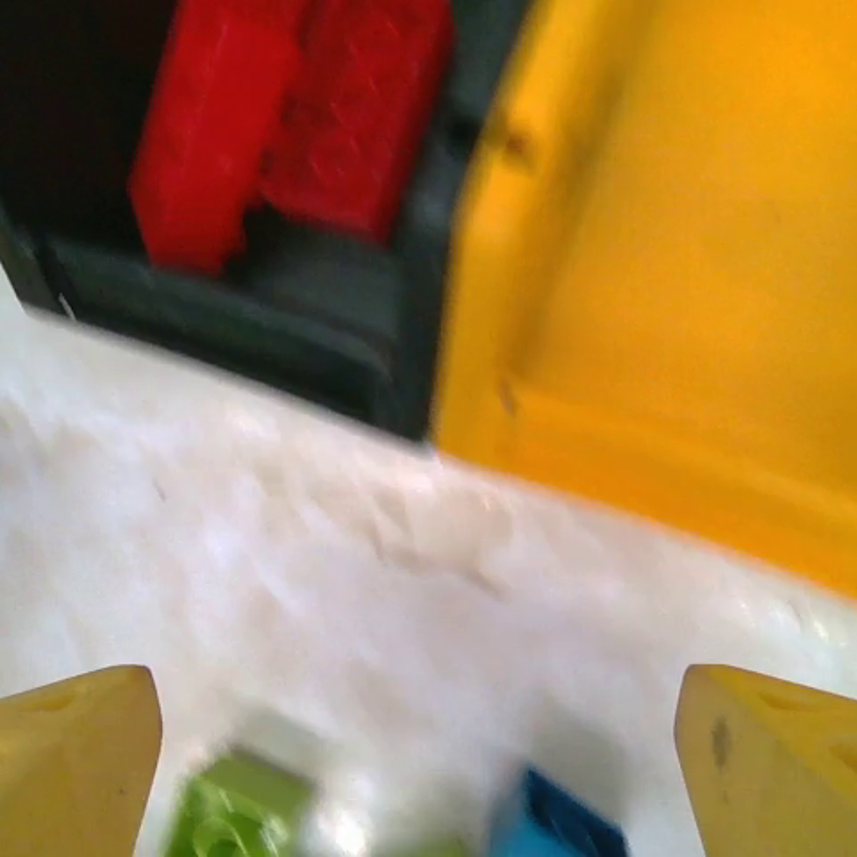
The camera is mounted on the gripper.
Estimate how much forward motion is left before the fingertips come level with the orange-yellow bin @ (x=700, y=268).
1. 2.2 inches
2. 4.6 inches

2. 4.6 inches

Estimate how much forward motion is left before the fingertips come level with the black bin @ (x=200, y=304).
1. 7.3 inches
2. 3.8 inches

2. 3.8 inches

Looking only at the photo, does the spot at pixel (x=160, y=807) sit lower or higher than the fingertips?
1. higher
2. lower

2. lower

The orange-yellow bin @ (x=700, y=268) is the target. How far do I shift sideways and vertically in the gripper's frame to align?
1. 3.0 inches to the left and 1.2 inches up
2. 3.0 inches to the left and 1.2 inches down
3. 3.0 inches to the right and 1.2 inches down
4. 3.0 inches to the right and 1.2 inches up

4. 3.0 inches to the right and 1.2 inches up

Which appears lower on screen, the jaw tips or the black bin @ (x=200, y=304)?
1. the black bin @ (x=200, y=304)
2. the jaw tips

2. the jaw tips

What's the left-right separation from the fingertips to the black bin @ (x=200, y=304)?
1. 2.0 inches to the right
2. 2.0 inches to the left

2. 2.0 inches to the left

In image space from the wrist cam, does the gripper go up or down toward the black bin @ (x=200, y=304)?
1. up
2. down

1. up

